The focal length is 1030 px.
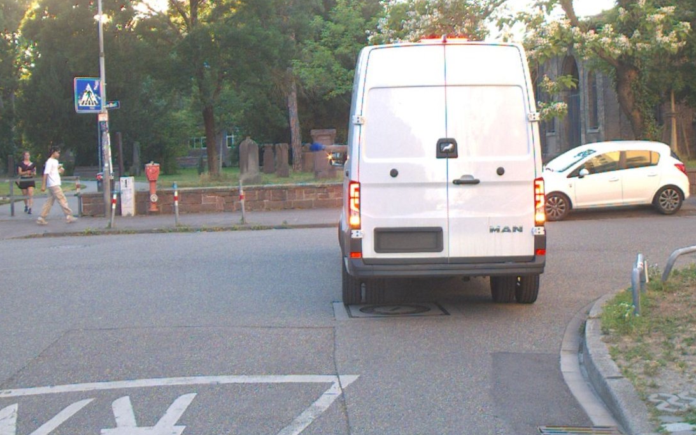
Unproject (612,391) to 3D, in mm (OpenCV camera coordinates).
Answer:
(1765, 1106, 6952)

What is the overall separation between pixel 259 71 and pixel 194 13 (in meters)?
5.83

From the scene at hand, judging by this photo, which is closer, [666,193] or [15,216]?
[666,193]

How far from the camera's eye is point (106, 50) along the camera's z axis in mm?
41445

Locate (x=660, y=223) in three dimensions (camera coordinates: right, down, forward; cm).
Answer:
(567, 11, 1876)

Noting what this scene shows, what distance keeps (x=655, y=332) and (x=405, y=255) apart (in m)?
2.50

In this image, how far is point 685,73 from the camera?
3560cm

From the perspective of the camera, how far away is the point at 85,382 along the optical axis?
7.26m

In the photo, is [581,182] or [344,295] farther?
[581,182]

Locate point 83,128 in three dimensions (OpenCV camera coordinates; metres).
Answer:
(-17.26, -5.53, 66.79)

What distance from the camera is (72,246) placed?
19.6m

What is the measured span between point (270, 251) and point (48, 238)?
7321 millimetres

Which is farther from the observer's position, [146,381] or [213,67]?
[213,67]

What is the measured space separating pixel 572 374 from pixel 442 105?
10.2 feet

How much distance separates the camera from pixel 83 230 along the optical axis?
2312cm

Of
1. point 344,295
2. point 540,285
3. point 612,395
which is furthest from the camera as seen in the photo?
point 344,295

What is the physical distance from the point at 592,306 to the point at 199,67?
31.6 m

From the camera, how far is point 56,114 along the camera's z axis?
66.2m

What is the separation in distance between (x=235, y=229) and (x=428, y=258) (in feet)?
43.8

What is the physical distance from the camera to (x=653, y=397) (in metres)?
6.45

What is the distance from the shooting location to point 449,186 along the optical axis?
9.67 m

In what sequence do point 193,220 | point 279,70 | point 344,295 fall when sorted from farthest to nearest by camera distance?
point 279,70
point 193,220
point 344,295

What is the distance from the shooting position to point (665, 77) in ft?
114
